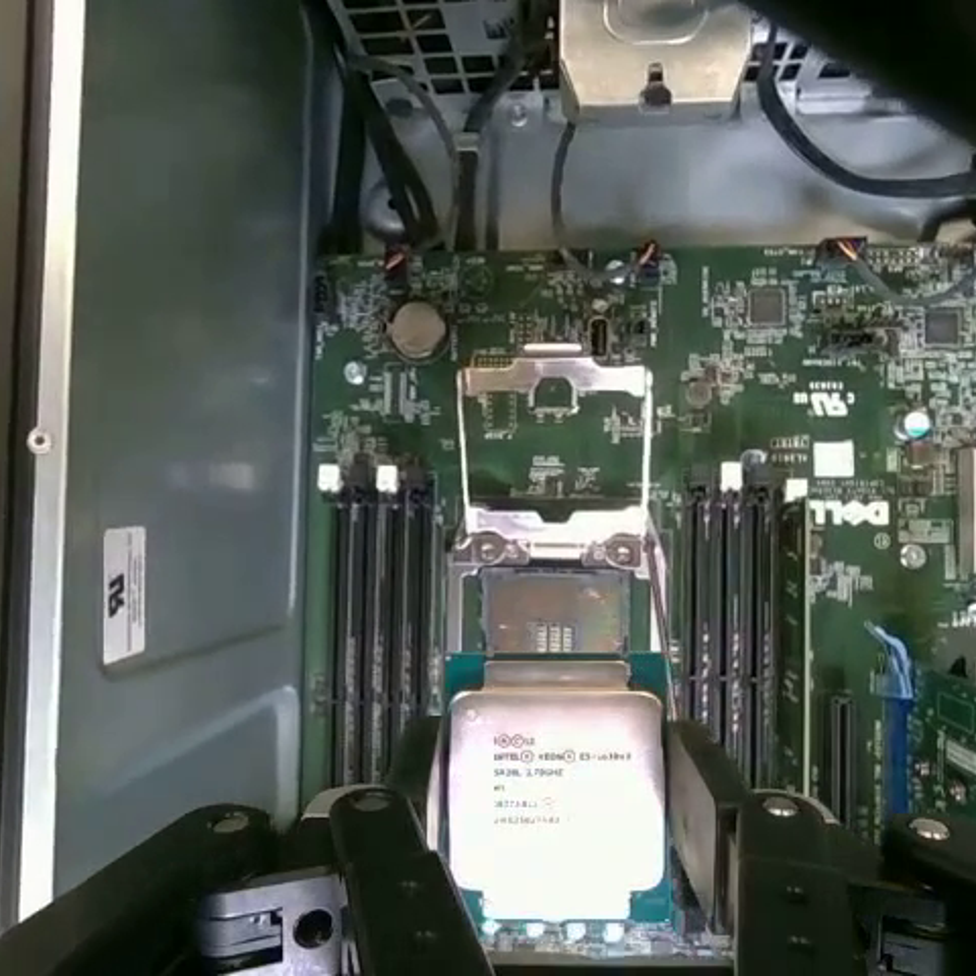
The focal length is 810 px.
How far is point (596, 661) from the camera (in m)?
0.17
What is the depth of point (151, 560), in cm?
19.3
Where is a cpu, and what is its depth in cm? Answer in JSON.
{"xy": [558, 804], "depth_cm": 14.9}
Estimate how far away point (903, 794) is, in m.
0.26
